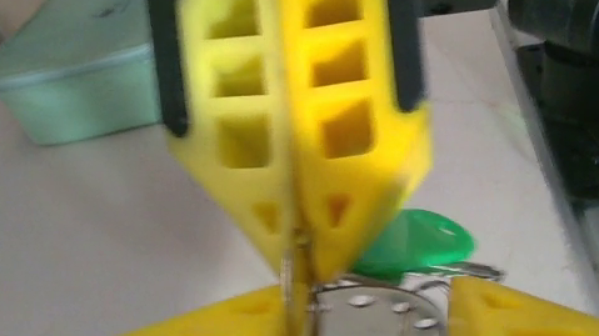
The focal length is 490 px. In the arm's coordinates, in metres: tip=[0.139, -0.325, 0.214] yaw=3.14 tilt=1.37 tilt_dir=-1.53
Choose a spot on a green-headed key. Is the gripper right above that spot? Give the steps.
Green-headed key: pixel (417, 242)
Where the gripper would land: (372, 303)
Offset right in the picture: about 0.009 m
Offset up in the picture: about 0.017 m
Picture right, in the arm's axes = (cos(yaw), sin(yaw)) = (cos(3.14), sin(3.14)) = (-1.000, 0.002)
Picture up, in the arm's axes = (-sin(yaw), cos(yaw)) = (-0.002, -1.000)
Move = offset right * picture right + offset up * picture up = 0.009 * (-1.000, 0.002) + 0.017 * (-0.002, -1.000) = (-0.009, -0.017) m
Goal = tip + move = (0.139, -0.325) + (-0.009, -0.017) = (0.130, -0.342) m
Length of the move = sqrt((-0.009)^2 + (-0.017)^2) = 0.019 m
Lined up (within 0.02 m)? 0.019 < 0.02, so yes
